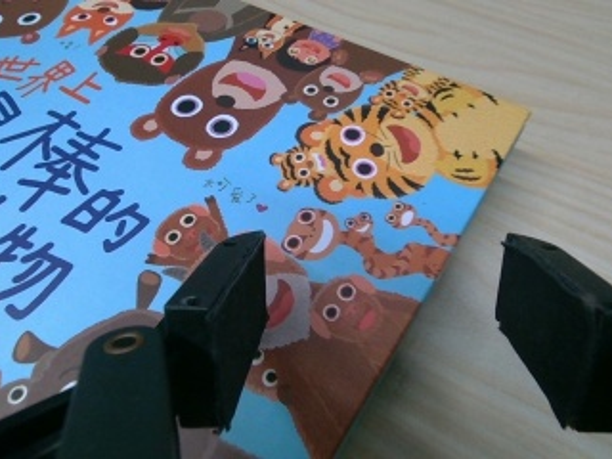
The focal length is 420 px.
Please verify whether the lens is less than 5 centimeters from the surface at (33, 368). no
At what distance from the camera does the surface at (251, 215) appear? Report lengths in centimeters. 12.8 centimeters
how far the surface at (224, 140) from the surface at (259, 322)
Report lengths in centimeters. 7.5 centimeters
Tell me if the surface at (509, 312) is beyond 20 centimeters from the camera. no
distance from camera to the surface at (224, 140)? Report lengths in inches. 5.7 inches
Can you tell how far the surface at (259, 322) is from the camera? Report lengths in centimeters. 9.4 centimeters
